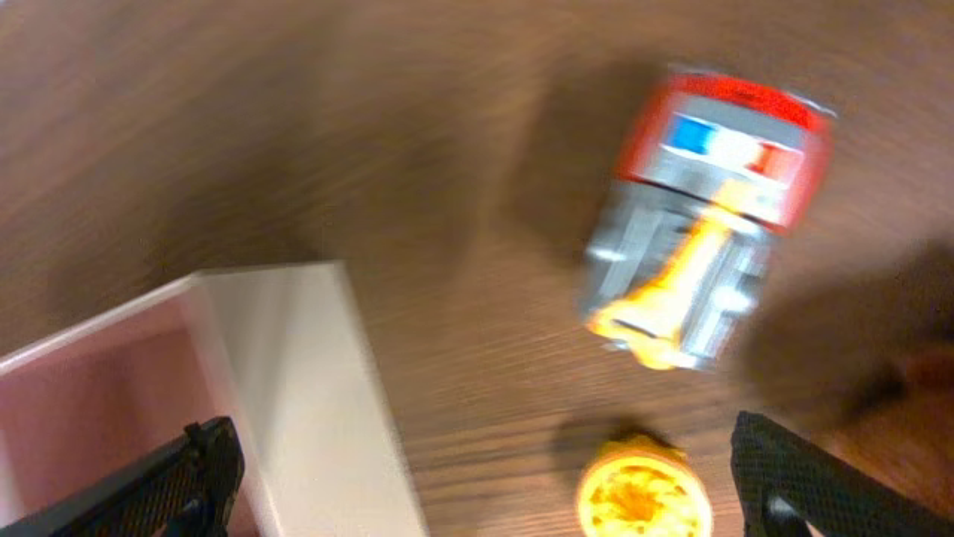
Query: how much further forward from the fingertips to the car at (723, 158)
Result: Around 0.068 meters forward.
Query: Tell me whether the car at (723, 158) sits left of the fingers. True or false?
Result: False
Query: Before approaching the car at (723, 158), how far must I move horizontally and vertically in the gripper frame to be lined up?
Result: It's 0.072 meters right and 0.042 meters up.
